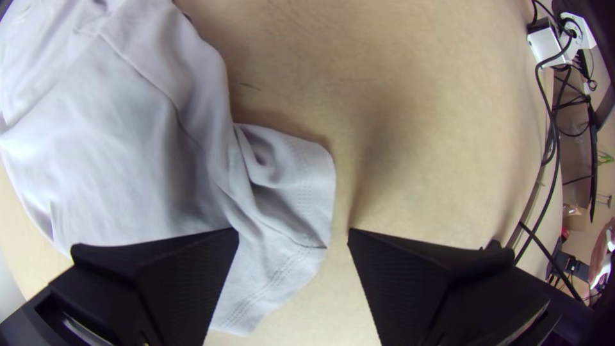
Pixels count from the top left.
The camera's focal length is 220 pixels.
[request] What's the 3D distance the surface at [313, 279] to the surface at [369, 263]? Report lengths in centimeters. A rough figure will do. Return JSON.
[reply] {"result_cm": 5}
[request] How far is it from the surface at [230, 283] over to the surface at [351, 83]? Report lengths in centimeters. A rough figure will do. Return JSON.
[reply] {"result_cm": 14}
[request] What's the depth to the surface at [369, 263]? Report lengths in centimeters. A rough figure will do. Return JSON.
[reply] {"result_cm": 9}
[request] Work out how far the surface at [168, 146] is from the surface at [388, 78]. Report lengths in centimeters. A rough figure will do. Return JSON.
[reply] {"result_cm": 13}
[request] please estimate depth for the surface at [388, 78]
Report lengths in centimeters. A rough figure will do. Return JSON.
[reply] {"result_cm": 11}
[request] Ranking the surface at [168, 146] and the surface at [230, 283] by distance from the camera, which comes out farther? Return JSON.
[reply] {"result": "surface at [230, 283]"}
